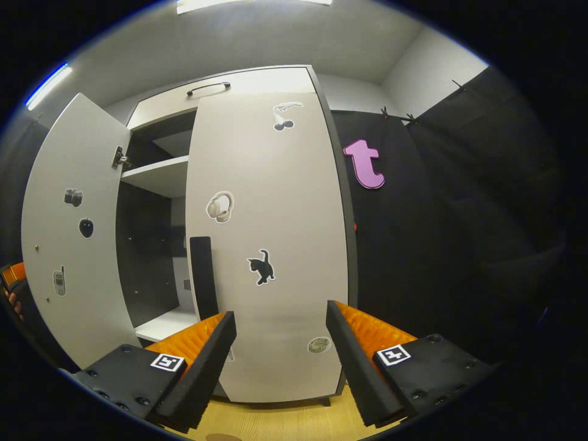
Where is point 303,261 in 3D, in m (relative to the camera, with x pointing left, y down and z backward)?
(-0.016, 0.074, -0.308)

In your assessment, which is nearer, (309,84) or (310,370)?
(310,370)

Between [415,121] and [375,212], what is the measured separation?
83.0 centimetres

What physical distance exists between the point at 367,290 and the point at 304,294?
68.7 centimetres

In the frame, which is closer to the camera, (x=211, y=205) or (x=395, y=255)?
(x=211, y=205)

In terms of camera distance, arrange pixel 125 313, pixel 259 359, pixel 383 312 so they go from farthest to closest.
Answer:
pixel 383 312 → pixel 125 313 → pixel 259 359

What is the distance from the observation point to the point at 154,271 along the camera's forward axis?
21.28 inches

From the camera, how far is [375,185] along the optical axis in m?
0.90

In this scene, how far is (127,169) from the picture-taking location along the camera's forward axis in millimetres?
398

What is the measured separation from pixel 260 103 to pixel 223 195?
25.0cm

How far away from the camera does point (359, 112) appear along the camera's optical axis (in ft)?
3.33

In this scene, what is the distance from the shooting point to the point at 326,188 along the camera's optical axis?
327mm

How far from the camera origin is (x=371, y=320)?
0.11m

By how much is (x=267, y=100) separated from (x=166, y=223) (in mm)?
621

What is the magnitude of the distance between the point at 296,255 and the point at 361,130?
1008 mm

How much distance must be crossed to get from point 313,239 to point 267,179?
13.8 cm

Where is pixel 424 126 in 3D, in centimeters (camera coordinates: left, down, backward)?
(-84.8, -67.1, -90.3)

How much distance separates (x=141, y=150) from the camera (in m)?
0.46

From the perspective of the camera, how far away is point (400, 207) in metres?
0.89

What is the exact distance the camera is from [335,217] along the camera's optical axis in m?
0.32

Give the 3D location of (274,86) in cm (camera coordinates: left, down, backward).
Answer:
(3.8, -39.7, -39.6)

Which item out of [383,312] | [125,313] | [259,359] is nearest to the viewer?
[259,359]
